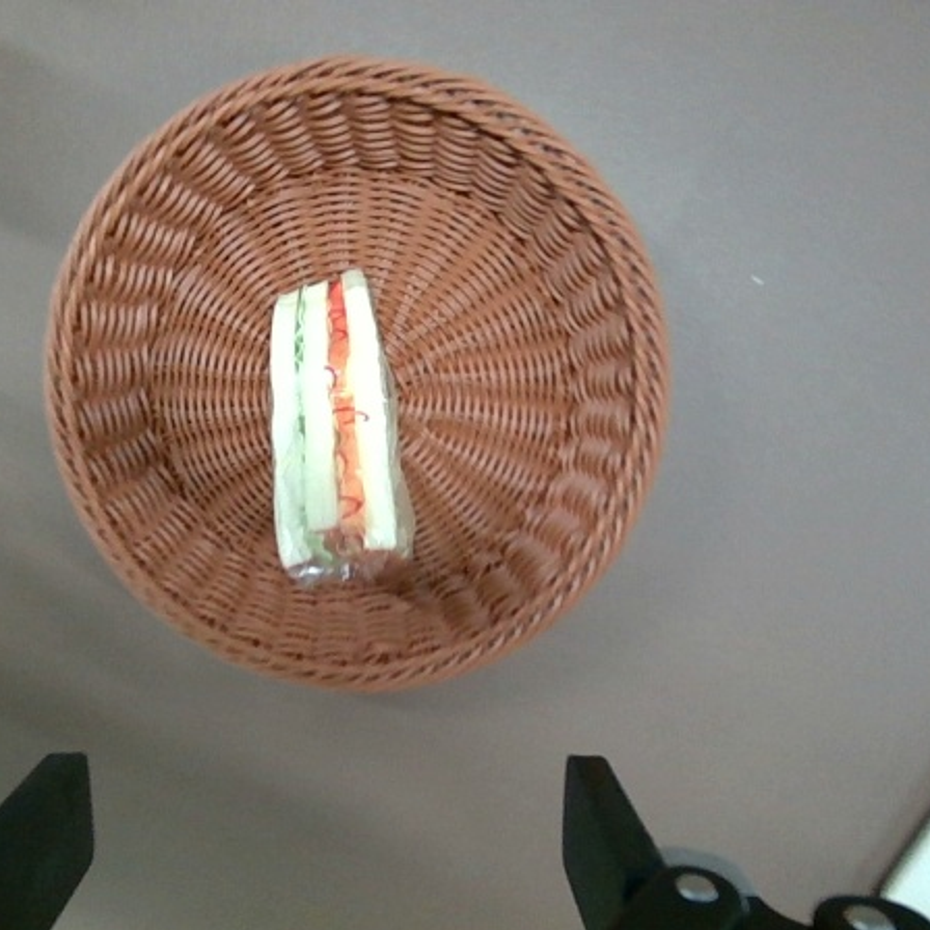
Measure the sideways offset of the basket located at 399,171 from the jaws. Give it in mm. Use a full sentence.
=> The lateral offset of the basket located at 399,171 from the gripper fingertips is 16 millimetres to the right.
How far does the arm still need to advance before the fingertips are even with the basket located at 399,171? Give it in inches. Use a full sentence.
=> The along-axis distance from the fingertips to the basket located at 399,171 works out to 10.4 inches.
